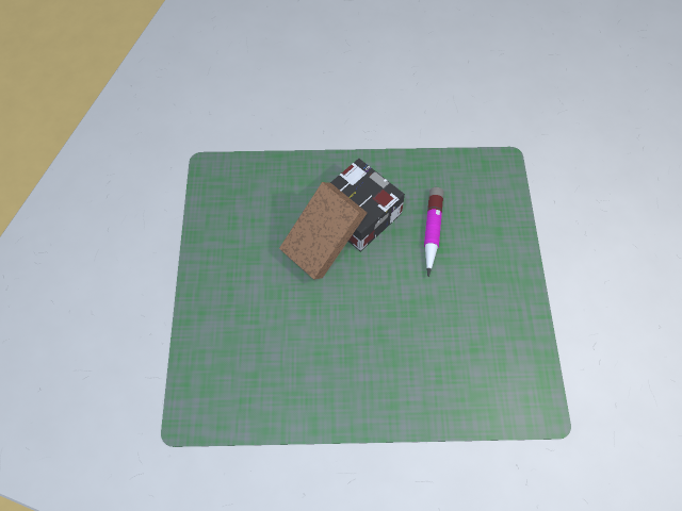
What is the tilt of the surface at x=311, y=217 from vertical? 51°
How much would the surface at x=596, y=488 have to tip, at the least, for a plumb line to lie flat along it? 90°
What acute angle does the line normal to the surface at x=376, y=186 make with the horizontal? 90°
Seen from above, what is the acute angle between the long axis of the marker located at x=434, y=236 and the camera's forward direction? 9°
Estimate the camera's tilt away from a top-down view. 27°
